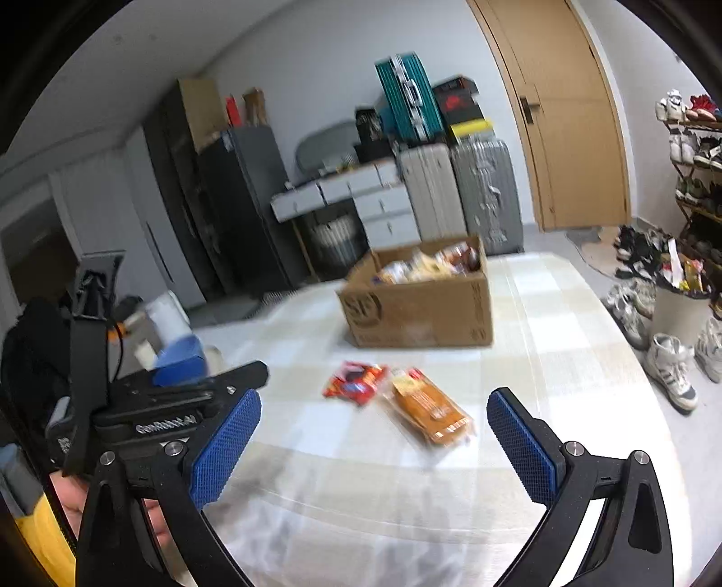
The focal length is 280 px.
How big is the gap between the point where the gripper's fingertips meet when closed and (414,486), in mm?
195

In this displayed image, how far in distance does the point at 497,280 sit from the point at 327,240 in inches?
73.67

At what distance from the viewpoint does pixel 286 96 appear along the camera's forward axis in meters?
2.051

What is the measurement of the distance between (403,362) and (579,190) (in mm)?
2660

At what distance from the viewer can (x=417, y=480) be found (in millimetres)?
255

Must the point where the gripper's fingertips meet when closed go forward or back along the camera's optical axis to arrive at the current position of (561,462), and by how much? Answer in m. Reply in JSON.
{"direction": "back", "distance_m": 0.072}

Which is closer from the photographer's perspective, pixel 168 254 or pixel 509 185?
pixel 509 185

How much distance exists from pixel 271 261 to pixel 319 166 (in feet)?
3.295

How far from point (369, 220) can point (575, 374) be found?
196.4 centimetres

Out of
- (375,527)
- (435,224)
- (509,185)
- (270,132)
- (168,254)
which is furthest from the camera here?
(168,254)

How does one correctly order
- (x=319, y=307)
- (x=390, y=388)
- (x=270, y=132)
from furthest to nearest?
(x=270, y=132) > (x=319, y=307) > (x=390, y=388)

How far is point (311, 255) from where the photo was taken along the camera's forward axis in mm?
2530

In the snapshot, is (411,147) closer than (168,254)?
Yes

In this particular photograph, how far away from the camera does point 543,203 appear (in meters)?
2.068

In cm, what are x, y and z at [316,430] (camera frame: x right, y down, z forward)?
(-8.1, 16.6, 36.0)

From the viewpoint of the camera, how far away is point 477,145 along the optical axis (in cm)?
149.4

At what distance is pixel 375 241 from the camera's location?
2.165m

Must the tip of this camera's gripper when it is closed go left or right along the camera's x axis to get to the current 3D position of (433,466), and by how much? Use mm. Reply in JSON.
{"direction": "right", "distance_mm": 64}

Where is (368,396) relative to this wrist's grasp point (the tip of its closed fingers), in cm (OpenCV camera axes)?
(-0.8, 8.0, 24.2)

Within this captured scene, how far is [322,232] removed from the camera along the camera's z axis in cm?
220.9

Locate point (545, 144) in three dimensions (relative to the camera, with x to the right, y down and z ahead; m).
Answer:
(1.505, -1.464, 1.755)

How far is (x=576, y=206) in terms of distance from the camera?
1.972m

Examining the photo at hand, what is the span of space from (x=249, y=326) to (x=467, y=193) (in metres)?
1.596

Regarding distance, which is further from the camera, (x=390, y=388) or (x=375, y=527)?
(x=390, y=388)

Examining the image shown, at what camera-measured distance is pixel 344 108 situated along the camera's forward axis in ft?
6.674

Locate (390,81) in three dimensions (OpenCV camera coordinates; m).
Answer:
(0.115, -1.604, 1.437)

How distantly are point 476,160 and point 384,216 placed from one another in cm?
80.8
